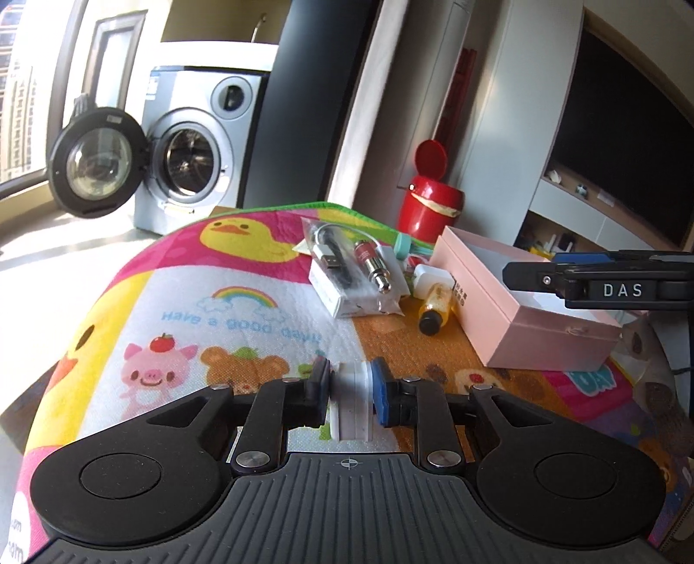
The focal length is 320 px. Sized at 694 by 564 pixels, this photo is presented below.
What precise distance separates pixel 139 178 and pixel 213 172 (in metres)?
0.398

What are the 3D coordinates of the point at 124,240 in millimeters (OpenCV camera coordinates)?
(-1086, -227, 1295)

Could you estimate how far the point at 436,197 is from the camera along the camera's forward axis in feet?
4.072

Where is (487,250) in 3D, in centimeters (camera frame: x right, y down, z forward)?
(20.2, -5.2, 44.3)

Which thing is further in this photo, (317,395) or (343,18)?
(343,18)

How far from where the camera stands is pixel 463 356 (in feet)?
0.933

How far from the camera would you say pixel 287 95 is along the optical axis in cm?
109.6

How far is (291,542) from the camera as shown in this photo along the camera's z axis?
39mm

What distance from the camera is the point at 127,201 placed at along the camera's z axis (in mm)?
1232

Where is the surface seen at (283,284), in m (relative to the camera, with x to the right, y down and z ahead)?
(-0.063, -0.002, 0.310)

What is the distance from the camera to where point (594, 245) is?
1.888 meters

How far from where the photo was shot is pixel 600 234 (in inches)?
63.44

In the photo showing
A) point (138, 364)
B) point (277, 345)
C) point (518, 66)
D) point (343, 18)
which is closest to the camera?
point (138, 364)

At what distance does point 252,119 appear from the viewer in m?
1.140

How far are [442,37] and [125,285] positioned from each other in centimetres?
155.2

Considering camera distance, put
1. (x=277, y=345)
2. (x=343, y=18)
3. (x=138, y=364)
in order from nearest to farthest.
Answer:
(x=138, y=364), (x=277, y=345), (x=343, y=18)

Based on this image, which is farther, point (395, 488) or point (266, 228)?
point (266, 228)

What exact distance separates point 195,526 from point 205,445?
0.029 meters

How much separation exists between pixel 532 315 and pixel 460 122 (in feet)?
5.893

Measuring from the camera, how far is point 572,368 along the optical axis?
0.988 feet

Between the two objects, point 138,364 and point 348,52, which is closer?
point 138,364

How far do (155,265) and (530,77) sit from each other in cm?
188.1

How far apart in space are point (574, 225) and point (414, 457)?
2.115m
